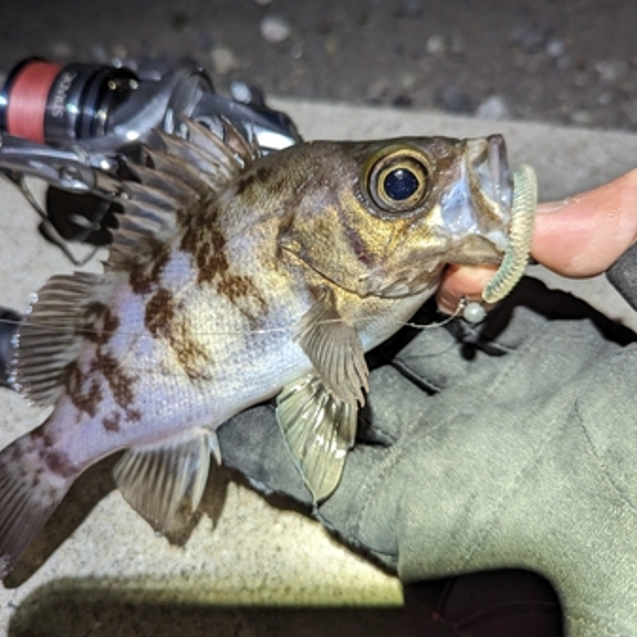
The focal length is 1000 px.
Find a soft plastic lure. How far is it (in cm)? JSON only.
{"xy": [516, 237], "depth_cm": 21.9}
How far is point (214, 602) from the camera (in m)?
0.286
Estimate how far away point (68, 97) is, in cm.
28.4
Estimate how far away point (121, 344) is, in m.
0.255
